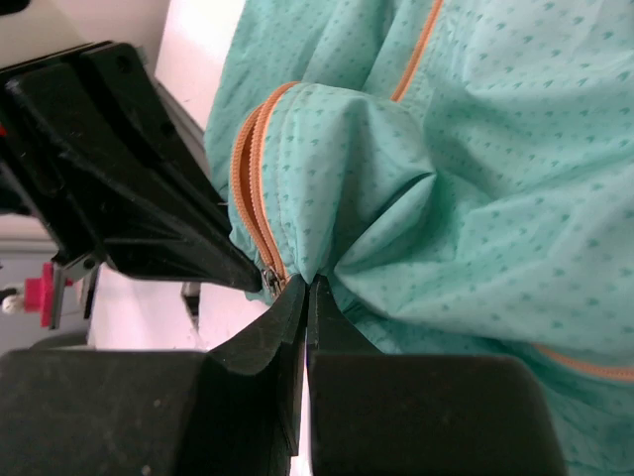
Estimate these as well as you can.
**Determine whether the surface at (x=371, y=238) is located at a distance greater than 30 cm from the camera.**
no

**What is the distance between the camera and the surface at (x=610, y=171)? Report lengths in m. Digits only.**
0.105

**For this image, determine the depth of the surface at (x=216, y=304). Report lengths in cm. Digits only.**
36.0

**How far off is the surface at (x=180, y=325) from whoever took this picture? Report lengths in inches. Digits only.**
17.0

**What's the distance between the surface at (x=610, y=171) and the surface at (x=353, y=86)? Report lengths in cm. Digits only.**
14.7

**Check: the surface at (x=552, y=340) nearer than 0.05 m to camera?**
no

